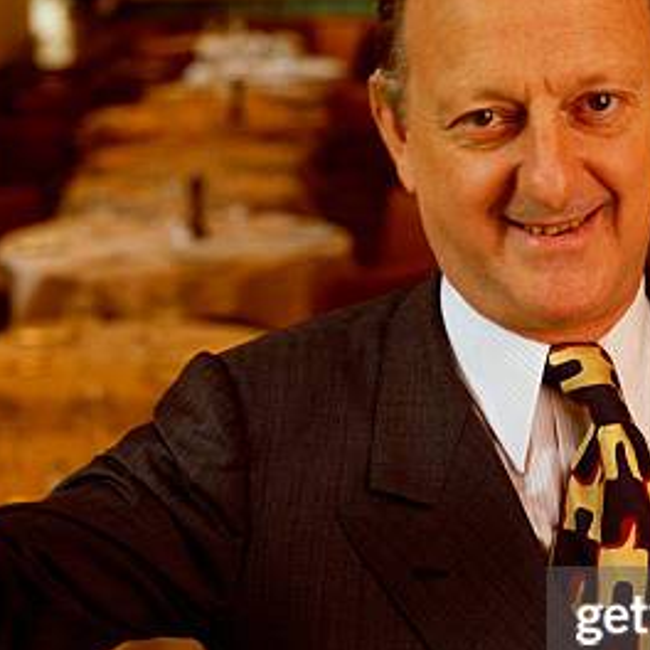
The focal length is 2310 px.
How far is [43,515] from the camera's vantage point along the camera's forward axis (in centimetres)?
135

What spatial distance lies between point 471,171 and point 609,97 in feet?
0.29

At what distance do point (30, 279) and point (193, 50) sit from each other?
26.9 ft

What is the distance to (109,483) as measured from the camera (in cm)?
139

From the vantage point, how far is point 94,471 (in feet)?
4.61

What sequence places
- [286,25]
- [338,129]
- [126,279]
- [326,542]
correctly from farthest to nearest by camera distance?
[286,25] → [338,129] → [126,279] → [326,542]

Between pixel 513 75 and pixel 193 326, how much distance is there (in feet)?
13.8

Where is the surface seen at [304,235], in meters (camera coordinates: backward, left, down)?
(-6.98, 0.06, -0.27)

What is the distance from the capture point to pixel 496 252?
52.5 inches

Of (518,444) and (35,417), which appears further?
(35,417)

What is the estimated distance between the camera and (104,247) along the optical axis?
6803 mm

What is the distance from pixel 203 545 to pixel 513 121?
31cm

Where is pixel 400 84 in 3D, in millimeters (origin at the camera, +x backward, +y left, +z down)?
(-1363, -44, -141)

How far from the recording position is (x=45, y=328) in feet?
17.9

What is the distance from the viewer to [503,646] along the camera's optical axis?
1339mm

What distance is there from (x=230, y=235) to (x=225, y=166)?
234cm

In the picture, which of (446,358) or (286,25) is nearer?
(446,358)

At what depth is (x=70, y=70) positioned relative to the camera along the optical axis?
13304 mm

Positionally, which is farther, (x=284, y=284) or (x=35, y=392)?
(x=284, y=284)

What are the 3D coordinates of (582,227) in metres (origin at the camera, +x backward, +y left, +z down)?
(-1.31, -0.15, -0.06)

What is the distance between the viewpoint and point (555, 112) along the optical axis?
50.6 inches

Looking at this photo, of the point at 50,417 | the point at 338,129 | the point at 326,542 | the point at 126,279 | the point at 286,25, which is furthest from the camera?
the point at 286,25

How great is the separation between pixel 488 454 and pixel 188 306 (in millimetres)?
5147
